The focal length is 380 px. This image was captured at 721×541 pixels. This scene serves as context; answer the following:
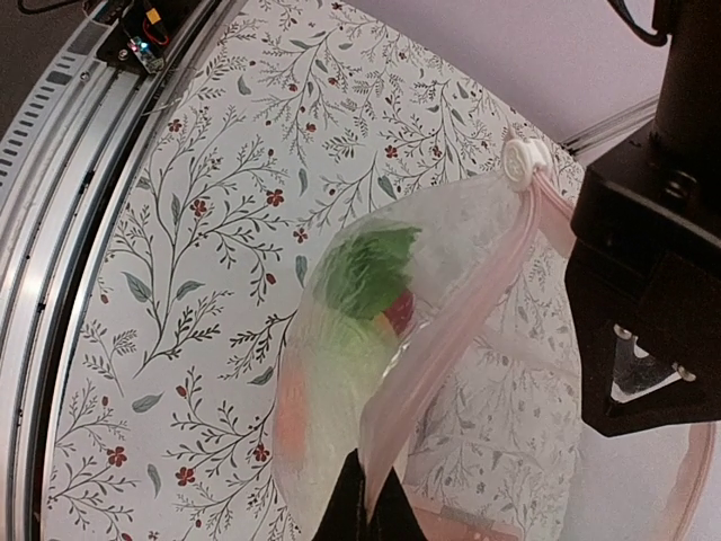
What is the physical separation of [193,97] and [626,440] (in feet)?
2.485

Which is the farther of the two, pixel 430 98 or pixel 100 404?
pixel 430 98

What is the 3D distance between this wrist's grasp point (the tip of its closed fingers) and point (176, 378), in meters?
0.262

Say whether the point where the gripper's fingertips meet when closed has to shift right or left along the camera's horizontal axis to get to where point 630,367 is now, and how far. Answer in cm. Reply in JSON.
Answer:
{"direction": "right", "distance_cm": 10.5}

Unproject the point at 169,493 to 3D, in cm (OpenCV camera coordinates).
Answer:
(-16.9, 19.7, 26.7)

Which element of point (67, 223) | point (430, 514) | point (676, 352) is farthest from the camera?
point (430, 514)

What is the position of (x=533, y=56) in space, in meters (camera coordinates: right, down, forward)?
(0.299, -0.369, 0.556)

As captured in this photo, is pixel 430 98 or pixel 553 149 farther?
pixel 553 149

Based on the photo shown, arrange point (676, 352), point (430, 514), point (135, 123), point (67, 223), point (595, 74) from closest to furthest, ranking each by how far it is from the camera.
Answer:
point (676, 352) → point (67, 223) → point (135, 123) → point (430, 514) → point (595, 74)

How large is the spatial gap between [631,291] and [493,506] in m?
0.482

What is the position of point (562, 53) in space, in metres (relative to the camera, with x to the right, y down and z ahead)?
(0.345, -0.369, 0.528)

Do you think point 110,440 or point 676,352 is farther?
point 110,440

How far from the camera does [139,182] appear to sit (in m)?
0.310

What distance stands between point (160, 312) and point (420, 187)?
0.328 m

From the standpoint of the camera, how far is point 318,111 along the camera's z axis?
418mm

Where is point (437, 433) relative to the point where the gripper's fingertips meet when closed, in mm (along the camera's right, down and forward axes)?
(85, 137, 313)

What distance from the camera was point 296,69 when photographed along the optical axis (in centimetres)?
41.7

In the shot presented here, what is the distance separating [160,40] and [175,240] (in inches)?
9.00

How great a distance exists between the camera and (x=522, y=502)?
44.7cm

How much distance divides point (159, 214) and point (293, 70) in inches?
9.30

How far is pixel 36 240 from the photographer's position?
0.254 meters

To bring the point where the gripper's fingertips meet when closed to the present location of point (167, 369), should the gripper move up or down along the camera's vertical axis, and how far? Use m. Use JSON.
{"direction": "down", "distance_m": 0.034}

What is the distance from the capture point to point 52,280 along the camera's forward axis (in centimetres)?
25.7

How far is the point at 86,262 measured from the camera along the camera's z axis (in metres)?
0.276

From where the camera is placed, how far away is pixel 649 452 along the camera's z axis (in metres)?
0.424

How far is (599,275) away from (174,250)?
32.7 cm

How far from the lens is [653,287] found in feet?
0.221
